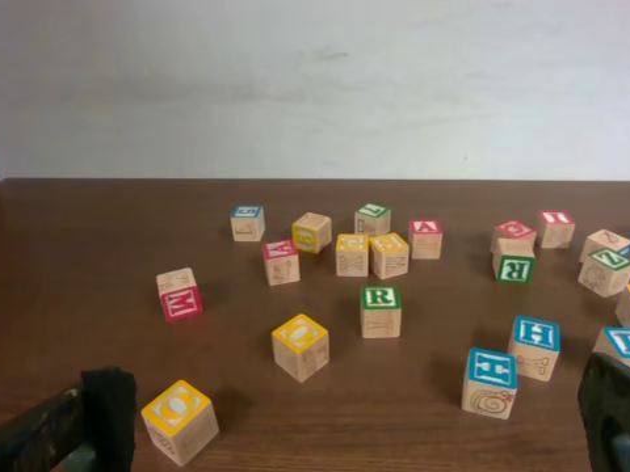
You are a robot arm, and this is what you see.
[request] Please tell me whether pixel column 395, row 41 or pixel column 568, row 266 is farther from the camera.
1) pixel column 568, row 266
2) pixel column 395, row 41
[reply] 2) pixel column 395, row 41
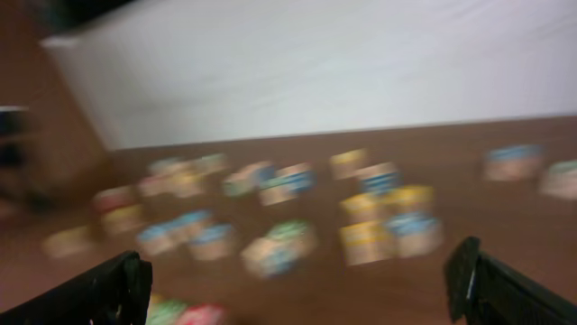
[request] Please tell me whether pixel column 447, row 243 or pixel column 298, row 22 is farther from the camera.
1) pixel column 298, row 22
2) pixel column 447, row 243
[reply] 1) pixel column 298, row 22
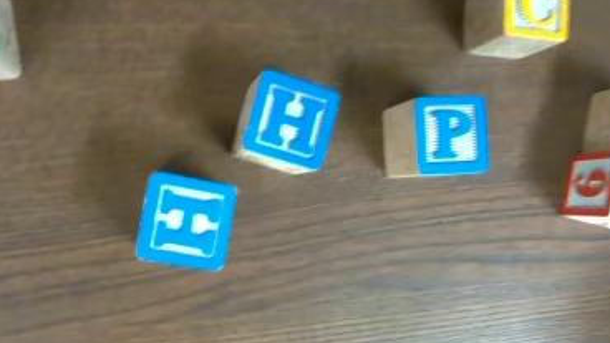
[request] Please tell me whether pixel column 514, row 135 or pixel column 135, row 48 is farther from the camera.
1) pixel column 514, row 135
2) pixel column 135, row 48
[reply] 1) pixel column 514, row 135
